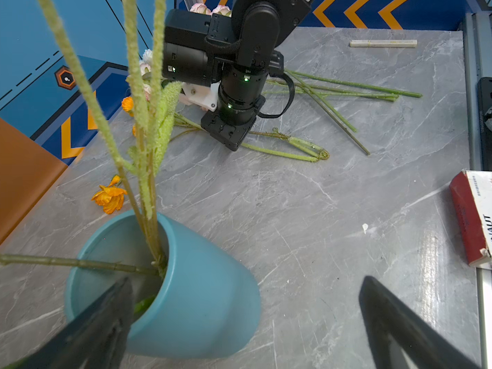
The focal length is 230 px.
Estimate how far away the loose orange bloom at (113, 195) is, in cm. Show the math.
Physical size ≈ 4.9 cm
Edge pixels: (102, 185), (123, 204)
Apparent size = √((123 − 102)² + (204 − 185)²) = 28 px
Distance = focal length × physical size / apparent size = 230 × 4.9 / 28 = 40.2 cm
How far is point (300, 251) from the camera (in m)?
0.325
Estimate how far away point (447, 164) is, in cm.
34.9
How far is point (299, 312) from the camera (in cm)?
28.7
